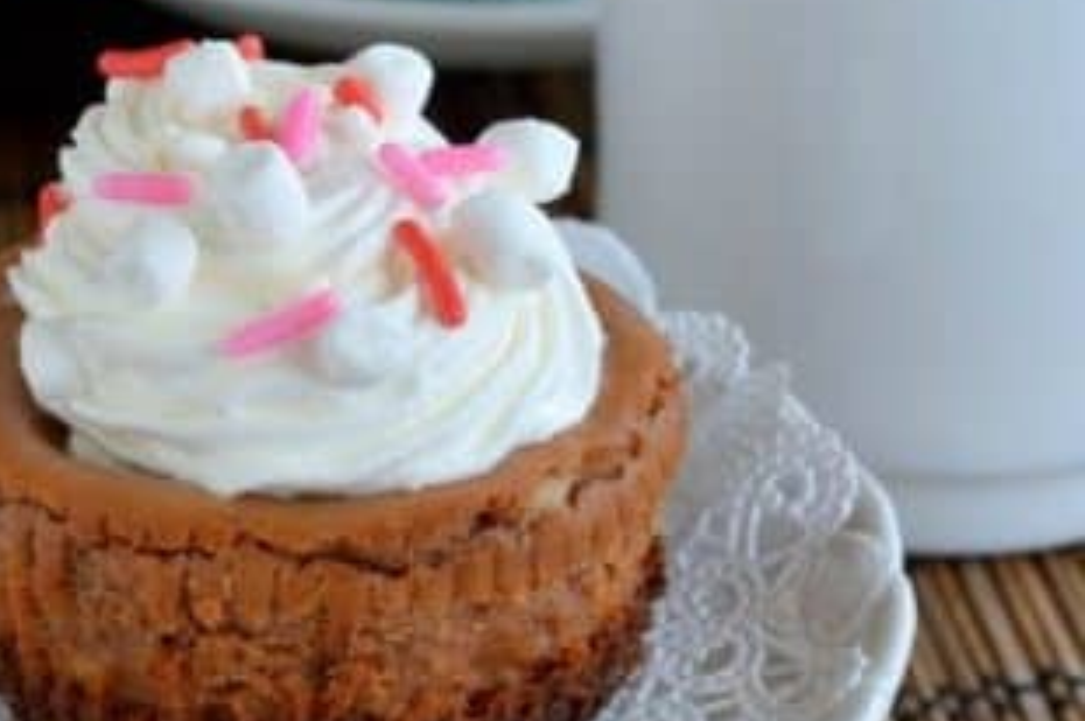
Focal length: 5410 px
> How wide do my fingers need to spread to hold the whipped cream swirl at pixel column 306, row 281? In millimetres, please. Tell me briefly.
Measured across, the whipped cream swirl at pixel column 306, row 281 comes to 56 mm.
